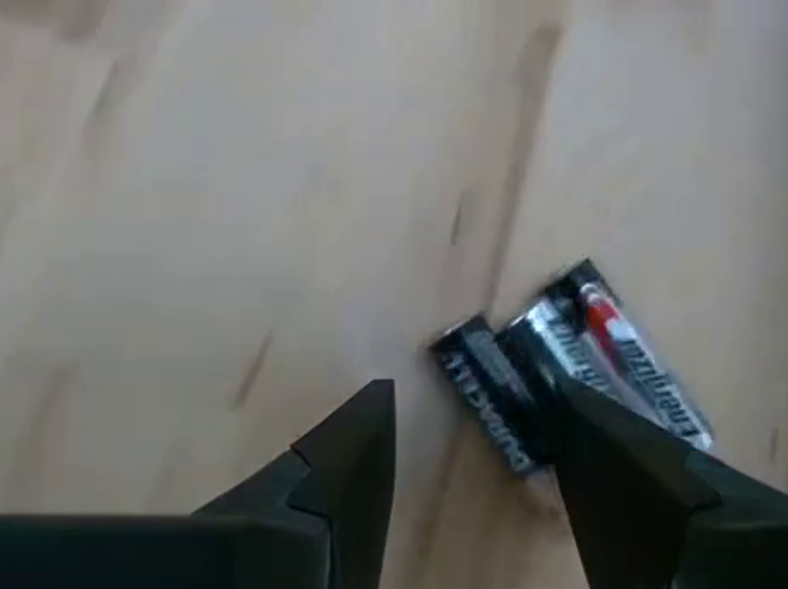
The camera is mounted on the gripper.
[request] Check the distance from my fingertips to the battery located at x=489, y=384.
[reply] I estimate 0.6 cm.
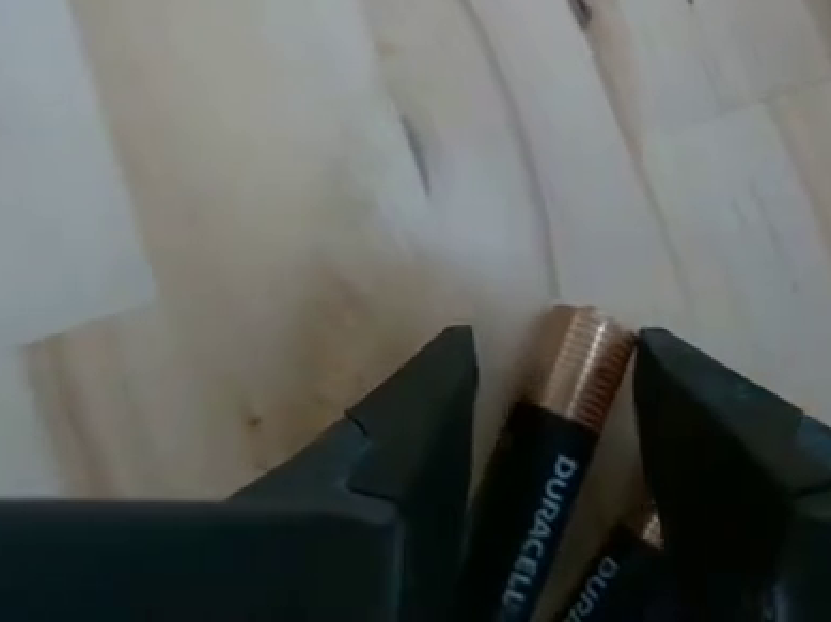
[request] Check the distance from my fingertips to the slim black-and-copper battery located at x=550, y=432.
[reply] I estimate 1.3 cm.
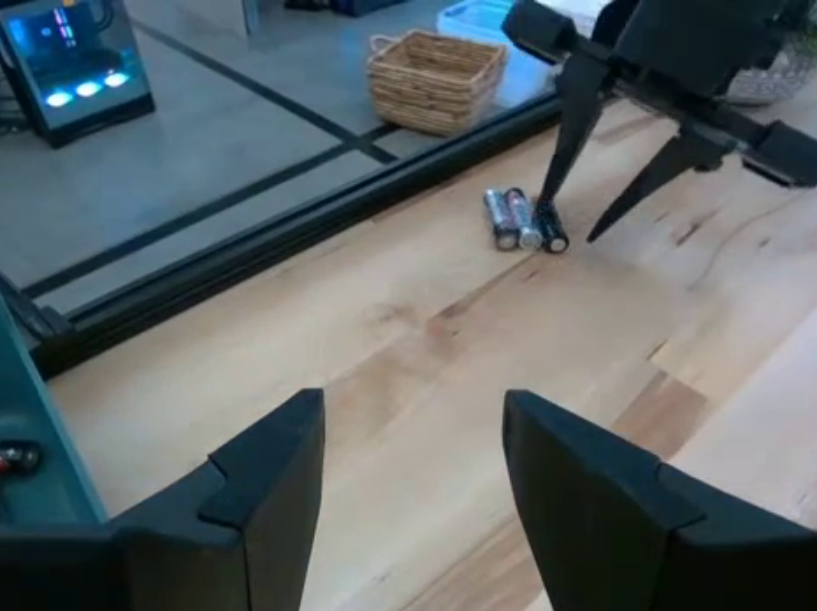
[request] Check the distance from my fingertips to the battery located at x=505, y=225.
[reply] I estimate 26.4 cm.
